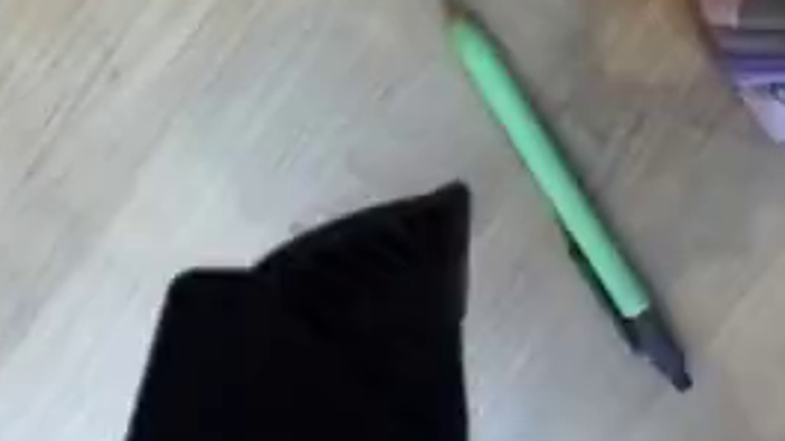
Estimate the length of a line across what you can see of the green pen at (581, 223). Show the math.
Real size ≈ 15.2 cm
Opposite edges: (444, 1), (684, 389)
Apparent size = √((684 - 444)² + (389 - 1)²) = 456 px
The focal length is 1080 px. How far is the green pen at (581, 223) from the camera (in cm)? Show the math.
Depth = focal length · real size / apparent size = 1080 · 15.2 / 456 = 36.0 cm
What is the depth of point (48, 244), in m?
0.338
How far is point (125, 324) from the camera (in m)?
0.345
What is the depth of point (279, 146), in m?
0.340
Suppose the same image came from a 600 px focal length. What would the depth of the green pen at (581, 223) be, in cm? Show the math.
Depth = focal length · real size / apparent size = 600 · 15.2 / 456 = 20.0 cm
